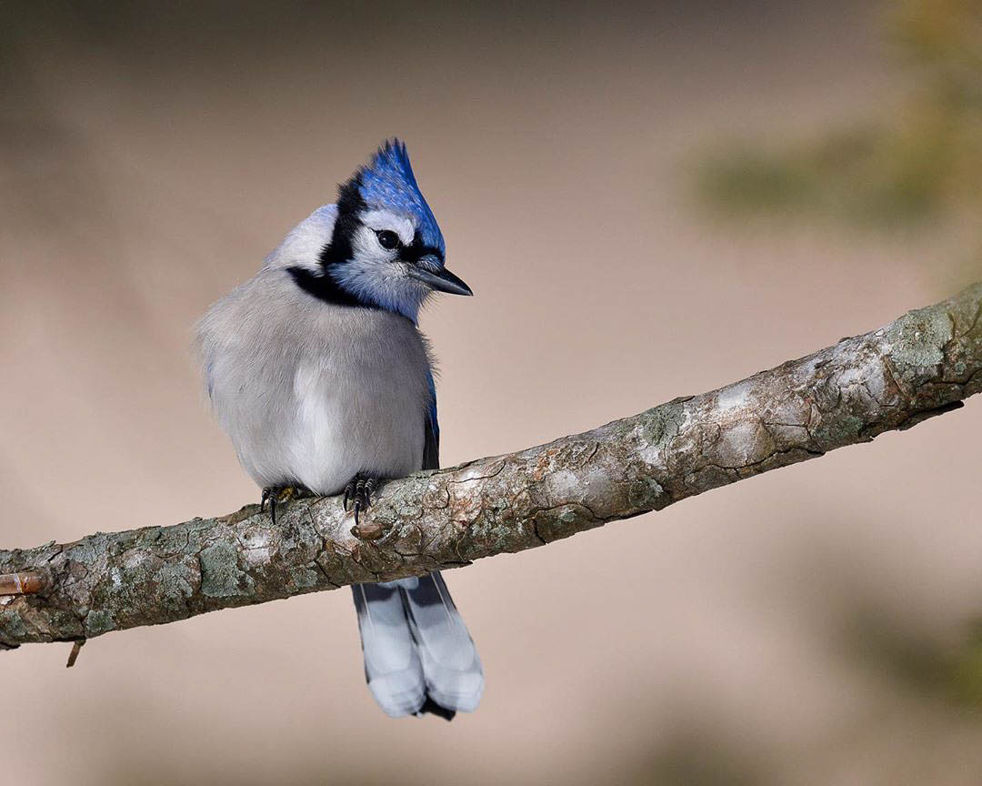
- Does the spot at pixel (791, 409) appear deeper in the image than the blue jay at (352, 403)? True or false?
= False
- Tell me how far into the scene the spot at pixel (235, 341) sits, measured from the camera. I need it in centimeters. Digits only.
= 63.9
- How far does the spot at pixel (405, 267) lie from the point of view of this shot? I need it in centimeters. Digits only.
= 66.3
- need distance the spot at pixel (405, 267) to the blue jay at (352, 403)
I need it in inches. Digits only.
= 2.7
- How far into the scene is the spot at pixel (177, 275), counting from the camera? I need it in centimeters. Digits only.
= 54.8
